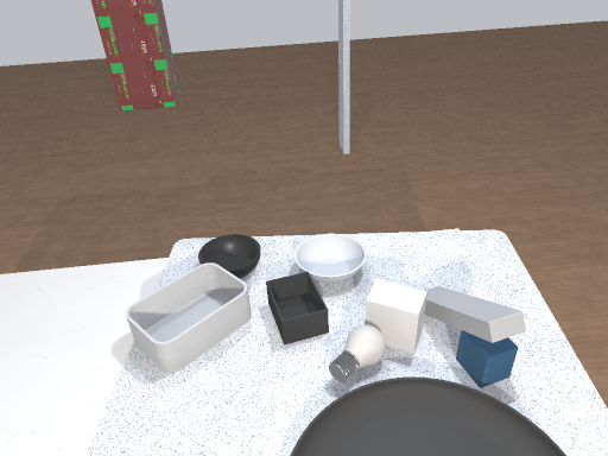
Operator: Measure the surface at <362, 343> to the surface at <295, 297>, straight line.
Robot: approx. 157 mm
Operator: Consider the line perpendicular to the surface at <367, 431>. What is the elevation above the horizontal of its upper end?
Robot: approx. 89 deg
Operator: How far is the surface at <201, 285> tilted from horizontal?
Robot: approx. 89 deg
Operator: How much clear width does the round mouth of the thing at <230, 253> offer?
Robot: approx. 91 mm
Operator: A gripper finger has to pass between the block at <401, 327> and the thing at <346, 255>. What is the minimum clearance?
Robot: approx. 62 mm
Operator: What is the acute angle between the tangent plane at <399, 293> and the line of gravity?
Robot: approx. 90 deg
